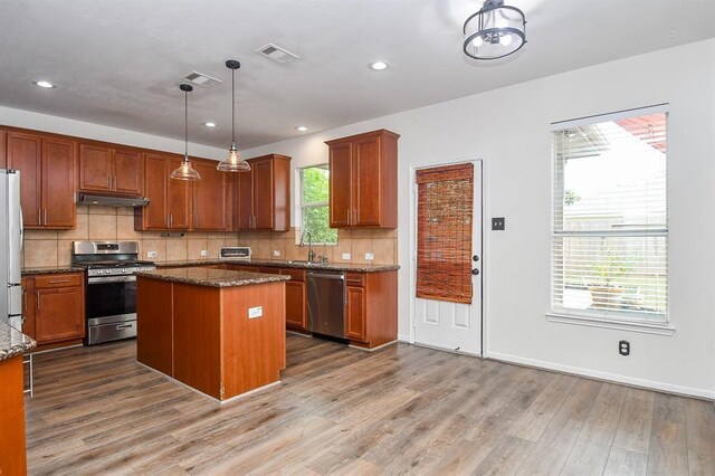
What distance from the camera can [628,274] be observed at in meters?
3.44

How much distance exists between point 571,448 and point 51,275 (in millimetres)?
5209

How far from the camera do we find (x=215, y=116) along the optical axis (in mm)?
5066

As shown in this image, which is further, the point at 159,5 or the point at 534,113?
the point at 534,113

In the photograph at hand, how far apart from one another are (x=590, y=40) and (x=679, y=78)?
2.67 ft

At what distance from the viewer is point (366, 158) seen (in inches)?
191

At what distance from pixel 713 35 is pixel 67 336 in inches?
266

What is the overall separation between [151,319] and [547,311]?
12.3 feet

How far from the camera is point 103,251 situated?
536 cm

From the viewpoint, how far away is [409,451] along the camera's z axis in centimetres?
238

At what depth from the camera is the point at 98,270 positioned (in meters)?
4.79

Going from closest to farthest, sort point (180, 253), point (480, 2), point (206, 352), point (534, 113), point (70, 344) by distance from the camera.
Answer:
point (480, 2) → point (206, 352) → point (534, 113) → point (70, 344) → point (180, 253)

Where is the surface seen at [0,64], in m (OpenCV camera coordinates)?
(-3.10, -1.51, 3.49)

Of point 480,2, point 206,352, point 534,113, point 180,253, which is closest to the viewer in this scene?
point 480,2

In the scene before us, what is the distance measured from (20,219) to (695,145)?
5527 millimetres

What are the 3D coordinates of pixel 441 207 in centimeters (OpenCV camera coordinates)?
(95, -35, 454)

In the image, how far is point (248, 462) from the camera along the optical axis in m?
2.26

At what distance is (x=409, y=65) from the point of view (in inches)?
140

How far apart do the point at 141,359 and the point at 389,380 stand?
2.47 m

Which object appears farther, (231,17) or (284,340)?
(284,340)

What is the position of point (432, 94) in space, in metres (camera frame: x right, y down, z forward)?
(0.81, -1.53, 4.29)

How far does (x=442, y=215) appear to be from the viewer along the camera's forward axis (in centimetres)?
452

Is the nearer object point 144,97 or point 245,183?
point 144,97
